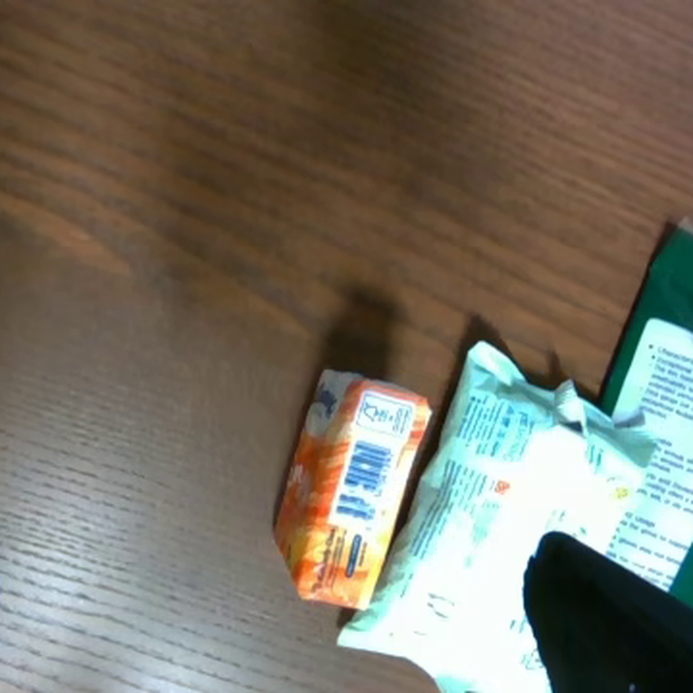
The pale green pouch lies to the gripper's right.
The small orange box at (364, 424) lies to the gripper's right.
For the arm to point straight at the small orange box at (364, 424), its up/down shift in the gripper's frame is 4.0 cm down.
